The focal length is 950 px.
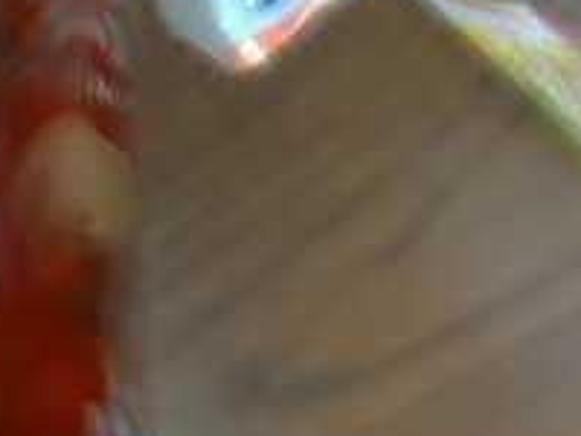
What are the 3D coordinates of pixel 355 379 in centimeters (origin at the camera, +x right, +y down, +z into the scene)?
(1.6, 4.4, 26.3)

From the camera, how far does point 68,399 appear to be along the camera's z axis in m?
0.091

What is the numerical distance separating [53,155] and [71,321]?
2.2cm

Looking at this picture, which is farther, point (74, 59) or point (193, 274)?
point (193, 274)

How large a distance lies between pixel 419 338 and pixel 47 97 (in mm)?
177

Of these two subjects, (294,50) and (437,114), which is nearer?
(294,50)

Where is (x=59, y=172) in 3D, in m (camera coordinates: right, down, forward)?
(-0.027, -0.005, 0.106)

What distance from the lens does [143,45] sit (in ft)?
0.580

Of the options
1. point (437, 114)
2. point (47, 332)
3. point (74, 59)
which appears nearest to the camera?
point (47, 332)

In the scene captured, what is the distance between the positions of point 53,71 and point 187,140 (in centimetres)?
7.7

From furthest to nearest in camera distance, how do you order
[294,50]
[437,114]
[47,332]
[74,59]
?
[437,114]
[294,50]
[74,59]
[47,332]

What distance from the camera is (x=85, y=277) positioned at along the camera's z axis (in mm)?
100

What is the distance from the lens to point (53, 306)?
0.096 metres

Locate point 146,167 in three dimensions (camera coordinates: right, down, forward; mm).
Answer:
(-29, -10, 190)

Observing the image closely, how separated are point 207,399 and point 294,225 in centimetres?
4.9

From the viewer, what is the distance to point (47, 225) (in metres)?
0.101

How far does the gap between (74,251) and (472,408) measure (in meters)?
0.224

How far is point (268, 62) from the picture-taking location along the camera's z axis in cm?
19.7

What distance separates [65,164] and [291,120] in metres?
0.105

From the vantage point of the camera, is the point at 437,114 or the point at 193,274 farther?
the point at 437,114

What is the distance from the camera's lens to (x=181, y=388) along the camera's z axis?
226 millimetres

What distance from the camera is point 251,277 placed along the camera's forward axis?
0.729 feet

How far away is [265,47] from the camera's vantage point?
0.156m
